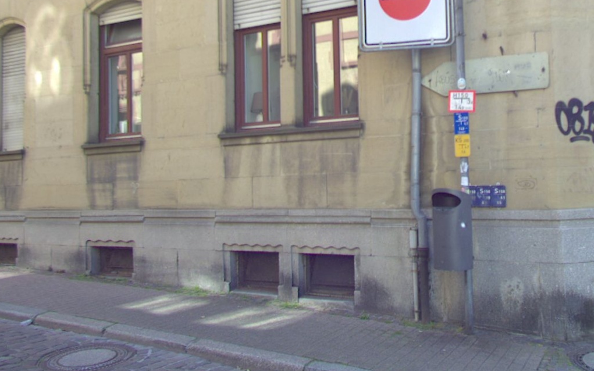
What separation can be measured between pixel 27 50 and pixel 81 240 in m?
2.98

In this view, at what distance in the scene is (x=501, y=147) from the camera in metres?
5.19

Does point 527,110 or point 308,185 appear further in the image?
point 308,185

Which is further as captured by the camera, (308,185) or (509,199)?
(308,185)

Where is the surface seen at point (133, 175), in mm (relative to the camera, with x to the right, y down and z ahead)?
(-2091, -130, 7866)

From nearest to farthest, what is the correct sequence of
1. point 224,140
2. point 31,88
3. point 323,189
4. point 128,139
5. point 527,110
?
point 527,110, point 323,189, point 224,140, point 128,139, point 31,88

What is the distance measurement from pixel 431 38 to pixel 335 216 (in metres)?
2.05

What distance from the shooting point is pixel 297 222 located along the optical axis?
21.1ft

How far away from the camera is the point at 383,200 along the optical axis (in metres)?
5.85

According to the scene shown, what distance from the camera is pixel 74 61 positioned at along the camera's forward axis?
850 centimetres

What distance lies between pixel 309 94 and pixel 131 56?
3019mm

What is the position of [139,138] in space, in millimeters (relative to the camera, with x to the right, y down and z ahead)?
(-2098, -622, 8161)

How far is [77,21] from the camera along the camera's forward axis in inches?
333

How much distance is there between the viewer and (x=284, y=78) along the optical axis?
8065mm

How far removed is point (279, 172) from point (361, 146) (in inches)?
41.7

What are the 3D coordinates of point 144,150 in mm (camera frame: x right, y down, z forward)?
(-1931, -450, 7749)

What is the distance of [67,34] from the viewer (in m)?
8.56

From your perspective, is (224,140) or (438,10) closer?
(438,10)

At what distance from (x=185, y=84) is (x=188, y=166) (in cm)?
100

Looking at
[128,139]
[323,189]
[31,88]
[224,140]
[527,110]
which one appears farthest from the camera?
[31,88]

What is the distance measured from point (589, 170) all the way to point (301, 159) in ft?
9.69

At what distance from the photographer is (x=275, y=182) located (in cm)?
659

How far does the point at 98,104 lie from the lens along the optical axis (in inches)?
334
